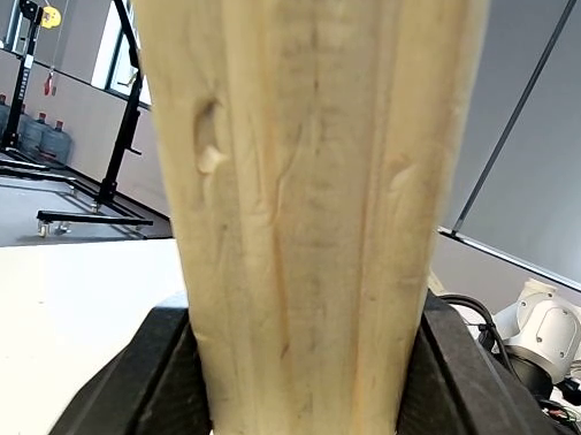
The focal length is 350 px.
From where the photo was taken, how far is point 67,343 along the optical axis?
1.054ft

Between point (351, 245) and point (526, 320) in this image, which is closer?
point (351, 245)

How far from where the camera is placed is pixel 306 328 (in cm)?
6.0

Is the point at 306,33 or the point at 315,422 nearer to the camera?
the point at 306,33

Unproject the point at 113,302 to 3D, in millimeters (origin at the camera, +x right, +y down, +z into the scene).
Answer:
(-208, 101, 418)

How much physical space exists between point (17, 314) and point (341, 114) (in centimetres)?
40.3

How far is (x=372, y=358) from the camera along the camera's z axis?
0.062m

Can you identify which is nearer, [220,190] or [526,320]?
[220,190]

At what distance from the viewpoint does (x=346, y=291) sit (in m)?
0.058

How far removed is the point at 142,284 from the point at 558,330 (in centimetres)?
47.2

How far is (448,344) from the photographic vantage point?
0.057 meters

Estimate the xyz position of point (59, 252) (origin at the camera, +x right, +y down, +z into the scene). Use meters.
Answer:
(-0.308, 0.049, 0.488)

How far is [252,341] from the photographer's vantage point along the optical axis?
0.201 ft

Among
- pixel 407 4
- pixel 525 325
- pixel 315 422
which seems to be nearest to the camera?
pixel 407 4

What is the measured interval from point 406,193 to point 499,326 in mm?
297

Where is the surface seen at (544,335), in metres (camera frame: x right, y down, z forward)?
(0.200, 0.092, 0.255)

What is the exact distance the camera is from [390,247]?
5.6 centimetres

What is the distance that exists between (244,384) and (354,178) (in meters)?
0.044

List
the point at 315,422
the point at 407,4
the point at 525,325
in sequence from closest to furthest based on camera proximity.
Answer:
the point at 407,4 → the point at 315,422 → the point at 525,325

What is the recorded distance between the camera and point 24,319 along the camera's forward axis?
0.334 metres

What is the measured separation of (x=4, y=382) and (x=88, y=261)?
0.822 feet

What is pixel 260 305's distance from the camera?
5.9 cm

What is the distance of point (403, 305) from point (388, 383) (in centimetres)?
1.9
